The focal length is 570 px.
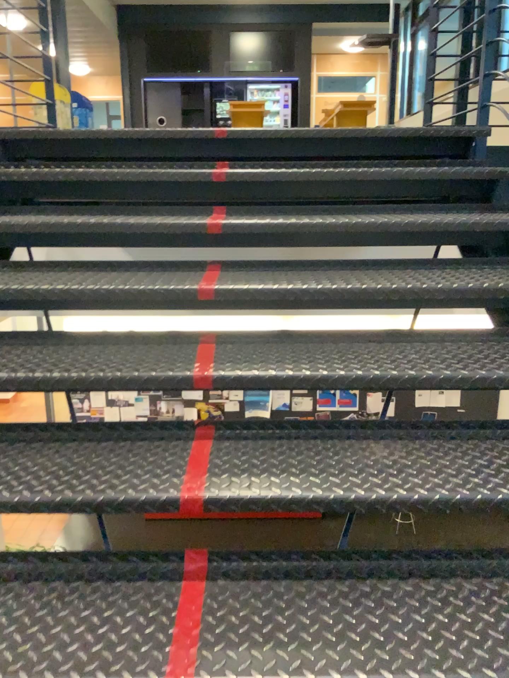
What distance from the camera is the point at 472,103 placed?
2.63 meters

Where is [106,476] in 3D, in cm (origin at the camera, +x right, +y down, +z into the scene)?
(-32, 32, 125)

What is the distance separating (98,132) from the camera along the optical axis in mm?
2496

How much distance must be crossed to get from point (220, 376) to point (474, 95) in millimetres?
2020

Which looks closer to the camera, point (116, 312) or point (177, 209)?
point (116, 312)

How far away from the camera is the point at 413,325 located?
1.74 metres

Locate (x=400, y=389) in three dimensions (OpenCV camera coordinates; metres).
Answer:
(0.37, 0.15, 1.44)

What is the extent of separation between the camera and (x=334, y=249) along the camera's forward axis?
200cm

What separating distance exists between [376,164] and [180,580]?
1915mm

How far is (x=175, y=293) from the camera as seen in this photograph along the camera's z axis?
5.66ft

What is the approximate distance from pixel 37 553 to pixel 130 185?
151cm

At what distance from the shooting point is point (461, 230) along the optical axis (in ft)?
6.53

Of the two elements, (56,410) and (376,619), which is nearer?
(376,619)

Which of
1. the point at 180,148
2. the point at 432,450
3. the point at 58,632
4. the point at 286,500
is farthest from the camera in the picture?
the point at 180,148

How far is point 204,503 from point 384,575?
406mm

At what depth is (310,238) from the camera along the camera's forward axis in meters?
2.05

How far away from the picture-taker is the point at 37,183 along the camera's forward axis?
2281 mm

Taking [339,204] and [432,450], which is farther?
[339,204]

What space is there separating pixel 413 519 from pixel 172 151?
188 centimetres

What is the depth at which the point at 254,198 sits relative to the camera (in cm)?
223

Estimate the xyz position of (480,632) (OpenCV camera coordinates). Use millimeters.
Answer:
(414, 552, 1037)

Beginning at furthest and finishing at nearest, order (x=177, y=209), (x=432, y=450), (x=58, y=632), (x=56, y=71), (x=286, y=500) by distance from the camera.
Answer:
1. (x=56, y=71)
2. (x=177, y=209)
3. (x=432, y=450)
4. (x=286, y=500)
5. (x=58, y=632)

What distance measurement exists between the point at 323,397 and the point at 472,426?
0.40 meters
